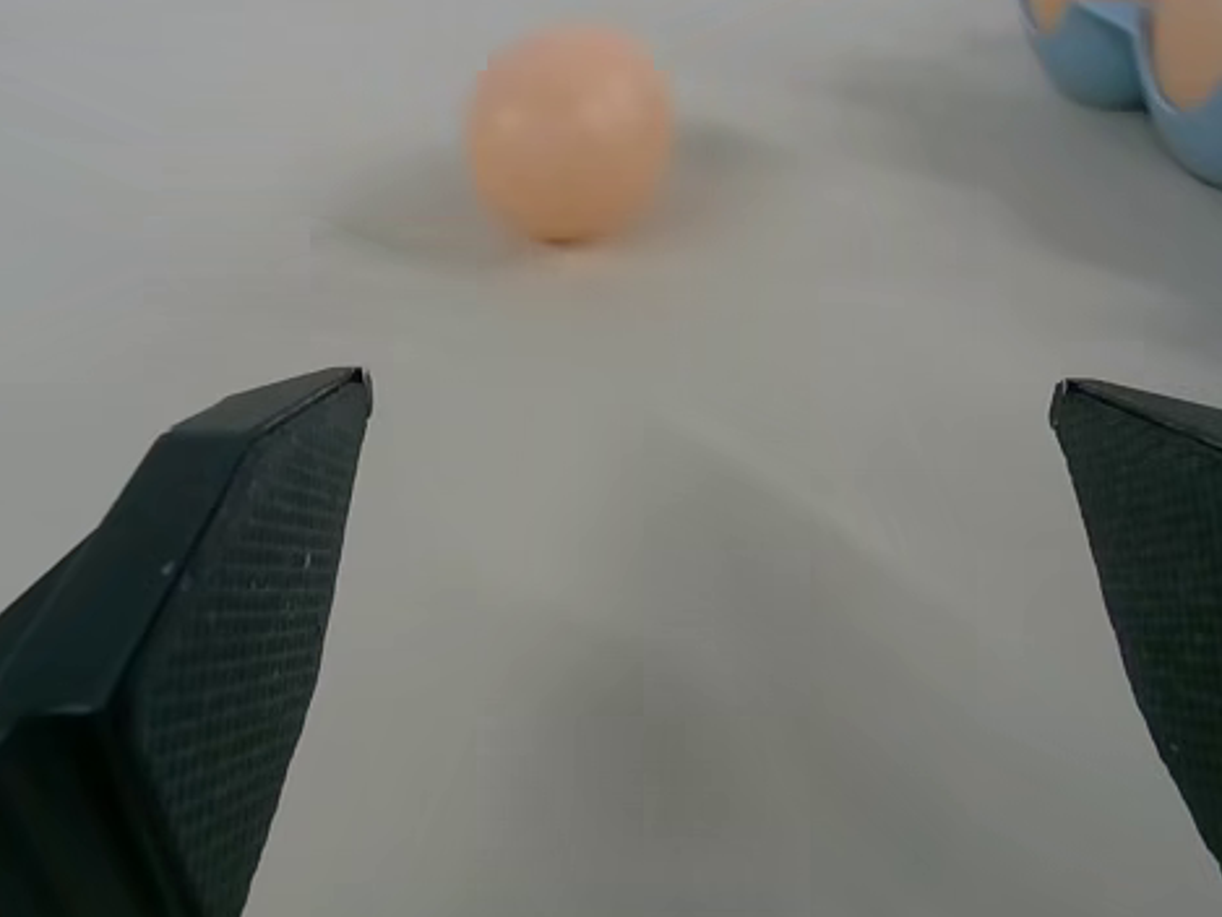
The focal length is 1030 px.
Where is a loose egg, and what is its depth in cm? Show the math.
Location: (571, 134)
Edges: (569, 27), (569, 243)
Apparent span = 243 − 27 = 216 px
True span ≈ 4.2 cm
Distance = focal length × true span / apparent span = 1030 × 4.2 / 216 = 20.0 cm
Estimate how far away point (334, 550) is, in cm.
9.4
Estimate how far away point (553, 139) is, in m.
0.192
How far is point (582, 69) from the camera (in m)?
0.194
